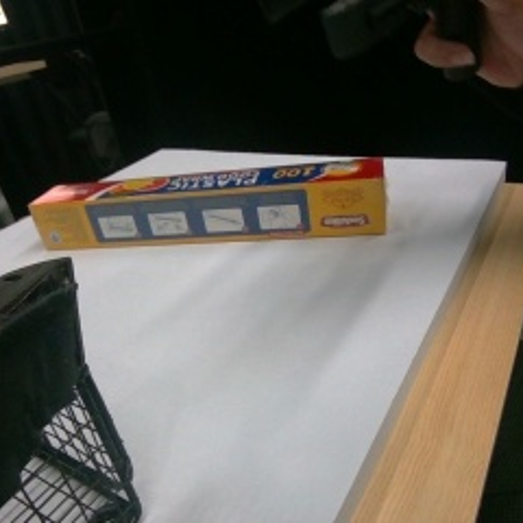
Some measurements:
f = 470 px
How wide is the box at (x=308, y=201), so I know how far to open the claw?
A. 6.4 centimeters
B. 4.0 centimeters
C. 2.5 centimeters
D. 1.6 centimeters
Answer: A
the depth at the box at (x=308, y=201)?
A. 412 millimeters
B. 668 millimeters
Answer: A
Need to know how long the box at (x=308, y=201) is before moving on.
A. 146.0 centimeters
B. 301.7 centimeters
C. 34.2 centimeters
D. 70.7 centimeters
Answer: C
